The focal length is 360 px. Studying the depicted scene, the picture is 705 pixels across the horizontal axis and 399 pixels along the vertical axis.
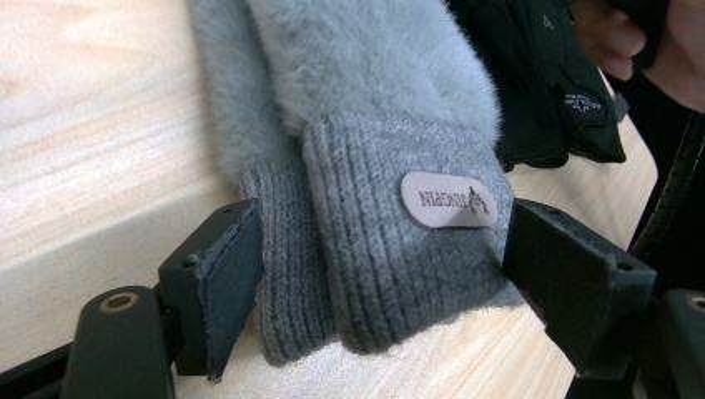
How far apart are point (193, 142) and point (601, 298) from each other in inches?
5.04

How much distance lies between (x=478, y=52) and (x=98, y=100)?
0.708 feet

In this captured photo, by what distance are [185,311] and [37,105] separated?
0.303 feet

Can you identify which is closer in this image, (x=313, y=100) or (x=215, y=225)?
(x=215, y=225)

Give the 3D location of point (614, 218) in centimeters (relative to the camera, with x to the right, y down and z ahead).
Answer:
(20.9, 1.5, 28.7)

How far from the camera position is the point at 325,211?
0.345ft

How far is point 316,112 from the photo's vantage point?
11.3cm

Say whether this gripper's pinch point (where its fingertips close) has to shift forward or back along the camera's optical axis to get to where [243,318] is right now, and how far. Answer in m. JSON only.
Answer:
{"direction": "back", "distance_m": 0.030}

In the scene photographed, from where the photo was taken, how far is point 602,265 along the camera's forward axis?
0.218ft

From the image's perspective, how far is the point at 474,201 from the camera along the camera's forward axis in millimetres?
106

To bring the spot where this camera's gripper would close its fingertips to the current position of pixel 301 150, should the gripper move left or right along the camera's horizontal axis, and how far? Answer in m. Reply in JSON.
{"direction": "left", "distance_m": 0.027}

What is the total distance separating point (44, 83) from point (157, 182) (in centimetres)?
4.4

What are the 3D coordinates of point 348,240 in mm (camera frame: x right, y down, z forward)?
(-1, 11, 101)

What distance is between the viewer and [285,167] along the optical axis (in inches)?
4.86

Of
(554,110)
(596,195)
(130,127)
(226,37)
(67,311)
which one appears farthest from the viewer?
(596,195)

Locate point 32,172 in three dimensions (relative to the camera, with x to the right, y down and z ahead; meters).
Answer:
(-0.092, -0.008, 0.103)

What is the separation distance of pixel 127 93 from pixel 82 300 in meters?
0.069

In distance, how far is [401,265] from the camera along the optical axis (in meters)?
0.100

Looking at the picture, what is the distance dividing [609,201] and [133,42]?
33.6 centimetres

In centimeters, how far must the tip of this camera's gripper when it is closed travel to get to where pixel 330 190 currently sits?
2.1

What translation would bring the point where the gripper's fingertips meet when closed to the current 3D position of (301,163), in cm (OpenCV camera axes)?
(-2.7, -2.0, 1.0)

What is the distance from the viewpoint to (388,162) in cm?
10.9

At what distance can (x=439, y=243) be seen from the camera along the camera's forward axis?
4.14 inches

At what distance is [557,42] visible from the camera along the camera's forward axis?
30.0cm

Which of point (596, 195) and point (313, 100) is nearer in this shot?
point (313, 100)

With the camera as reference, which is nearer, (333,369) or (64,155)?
(64,155)

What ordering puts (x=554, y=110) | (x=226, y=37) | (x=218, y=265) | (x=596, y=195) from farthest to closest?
(x=596, y=195) > (x=554, y=110) > (x=226, y=37) > (x=218, y=265)
